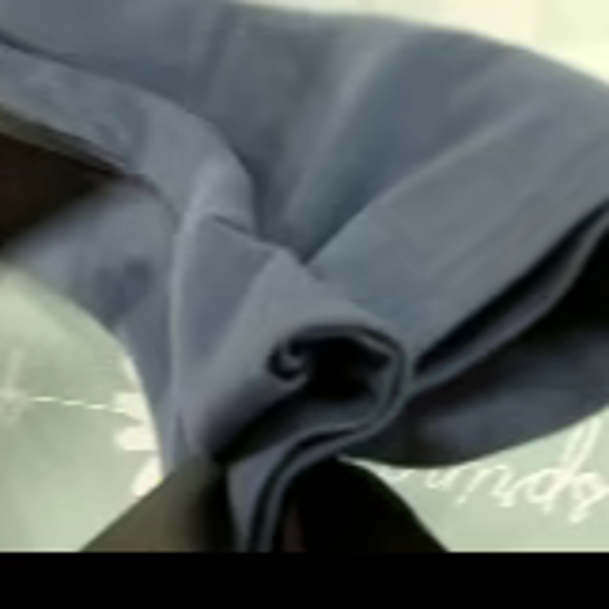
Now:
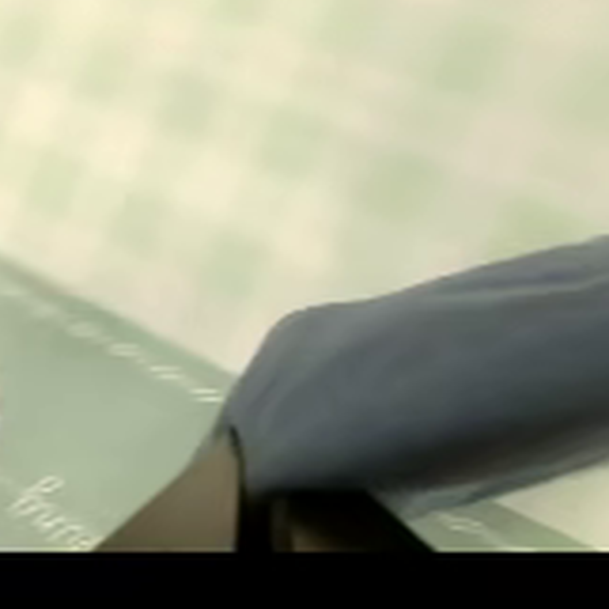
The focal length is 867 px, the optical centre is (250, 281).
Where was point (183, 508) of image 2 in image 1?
on the gripper
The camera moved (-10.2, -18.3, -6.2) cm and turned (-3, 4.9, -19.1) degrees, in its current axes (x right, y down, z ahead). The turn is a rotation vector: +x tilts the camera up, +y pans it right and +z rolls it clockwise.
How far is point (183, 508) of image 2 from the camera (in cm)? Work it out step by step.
In image 1: it moves with the camera, so can't triangulate
Depth ≈ 14.7 cm
